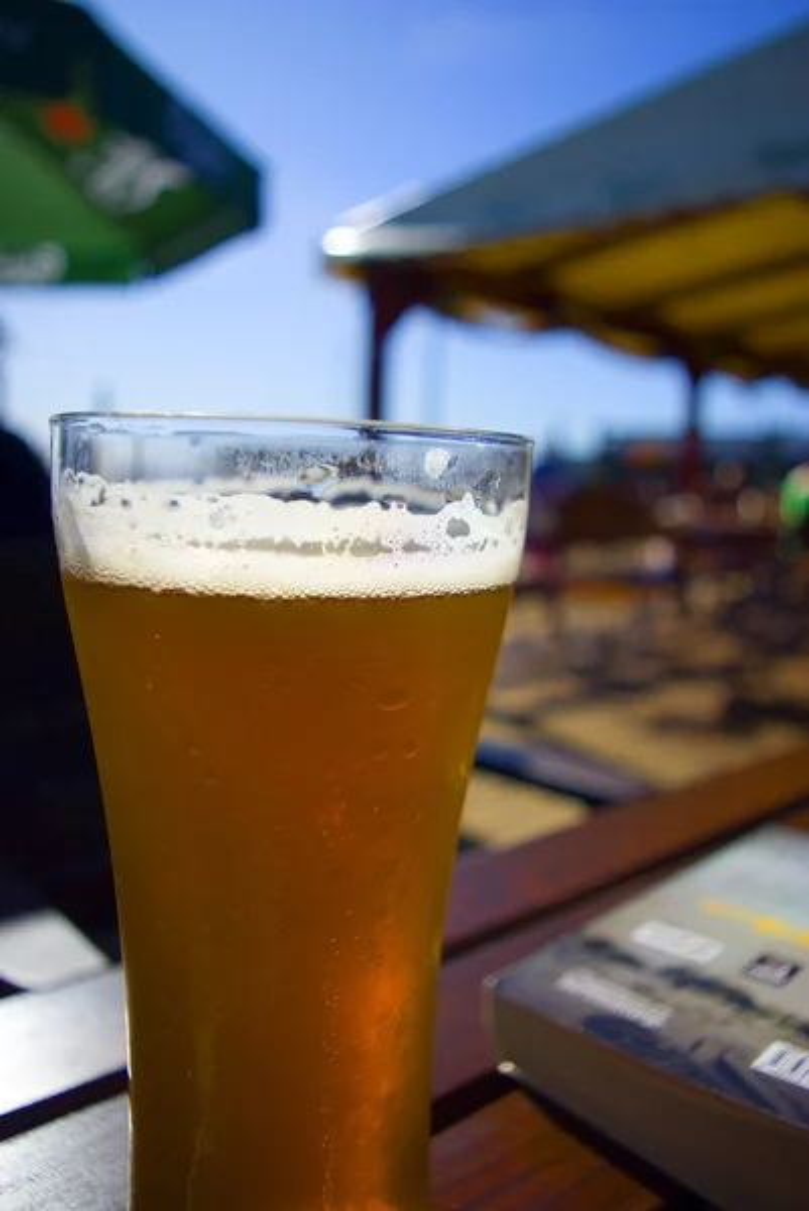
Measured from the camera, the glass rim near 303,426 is 27 centimetres away.
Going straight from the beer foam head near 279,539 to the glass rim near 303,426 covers 2 centimetres.
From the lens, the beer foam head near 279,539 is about 27 centimetres away.
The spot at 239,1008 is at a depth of 28 centimetres.
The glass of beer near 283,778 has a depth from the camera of 28 centimetres.
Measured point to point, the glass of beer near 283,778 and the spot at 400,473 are 6 centimetres apart.
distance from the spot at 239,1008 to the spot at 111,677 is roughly 6 centimetres
